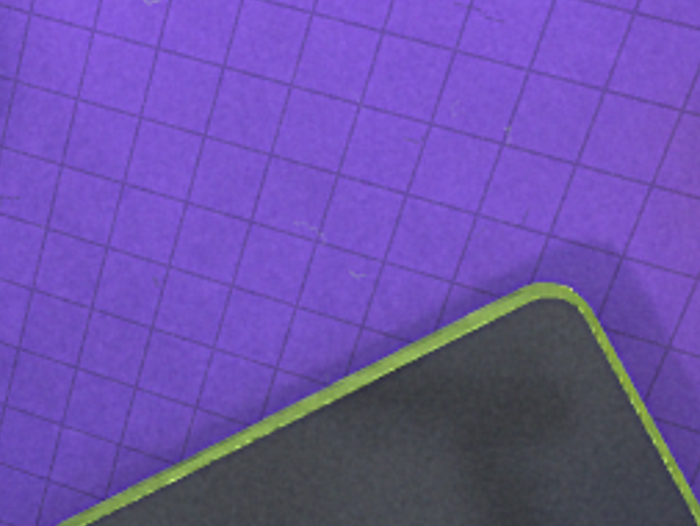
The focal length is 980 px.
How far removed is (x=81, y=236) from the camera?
8.73 inches

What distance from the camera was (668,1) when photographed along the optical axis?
211 millimetres

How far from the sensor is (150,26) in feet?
0.705

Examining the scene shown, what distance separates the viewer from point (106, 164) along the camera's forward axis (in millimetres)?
219

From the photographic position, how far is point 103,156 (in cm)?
21.9

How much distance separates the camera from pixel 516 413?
0.707 feet
